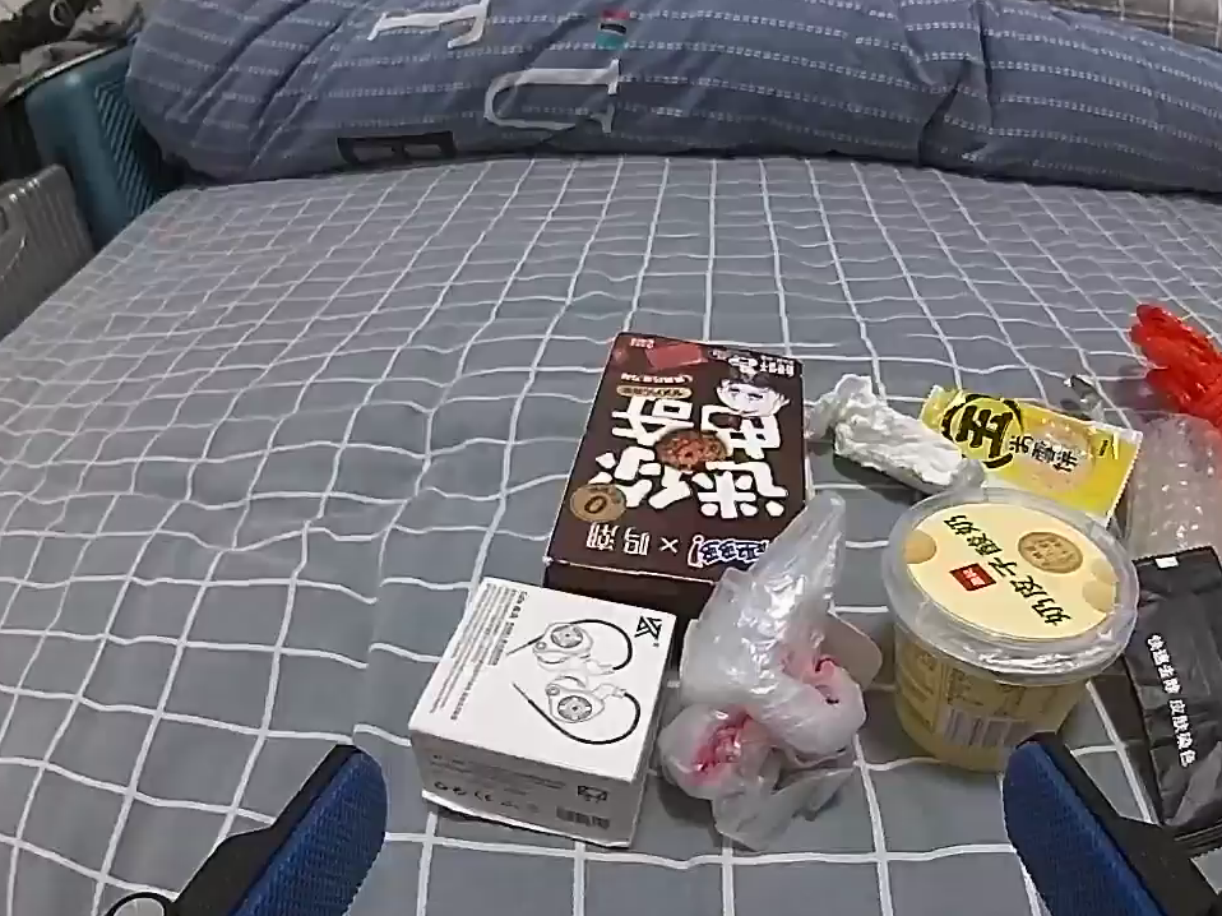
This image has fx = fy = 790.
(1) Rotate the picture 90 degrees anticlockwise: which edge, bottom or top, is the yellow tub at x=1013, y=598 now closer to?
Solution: Top.
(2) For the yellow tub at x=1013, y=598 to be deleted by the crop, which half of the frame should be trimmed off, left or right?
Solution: Right.
